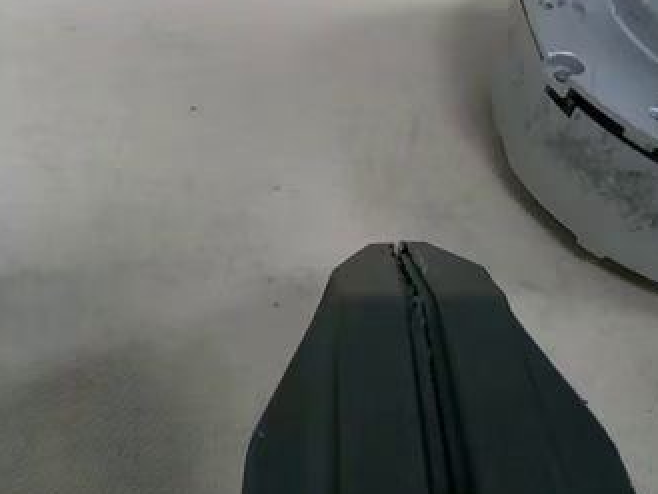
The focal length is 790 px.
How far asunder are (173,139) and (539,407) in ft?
0.349

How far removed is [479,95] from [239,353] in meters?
0.086

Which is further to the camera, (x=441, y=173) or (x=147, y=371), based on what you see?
(x=441, y=173)

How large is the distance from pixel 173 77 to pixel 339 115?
0.118 ft

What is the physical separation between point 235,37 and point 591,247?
90 mm

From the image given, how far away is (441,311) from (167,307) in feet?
0.222

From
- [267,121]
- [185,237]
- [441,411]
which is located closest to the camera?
[441,411]

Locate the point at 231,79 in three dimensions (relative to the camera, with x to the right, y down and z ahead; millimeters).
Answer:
(-21, -36, 168)

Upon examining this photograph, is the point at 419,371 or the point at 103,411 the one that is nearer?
the point at 419,371

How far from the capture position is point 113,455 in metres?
0.115

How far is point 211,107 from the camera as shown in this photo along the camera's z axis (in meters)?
0.162

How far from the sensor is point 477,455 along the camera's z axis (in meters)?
0.062

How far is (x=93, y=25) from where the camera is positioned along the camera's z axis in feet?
0.567

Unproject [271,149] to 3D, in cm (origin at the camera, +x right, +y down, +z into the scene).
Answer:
(-1.2, -2.0, 15.6)

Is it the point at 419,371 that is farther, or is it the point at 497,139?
the point at 497,139

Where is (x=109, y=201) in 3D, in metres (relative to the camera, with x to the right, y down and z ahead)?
(-0.040, -0.008, 0.143)

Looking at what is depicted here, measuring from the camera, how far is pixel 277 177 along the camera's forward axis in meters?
0.152

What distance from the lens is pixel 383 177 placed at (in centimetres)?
15.6

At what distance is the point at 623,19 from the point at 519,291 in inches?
2.12

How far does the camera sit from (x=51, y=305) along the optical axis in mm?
128

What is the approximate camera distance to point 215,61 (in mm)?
171

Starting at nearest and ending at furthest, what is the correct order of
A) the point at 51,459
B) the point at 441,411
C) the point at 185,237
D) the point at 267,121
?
the point at 441,411 < the point at 51,459 < the point at 185,237 < the point at 267,121

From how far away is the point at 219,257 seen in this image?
0.138 meters
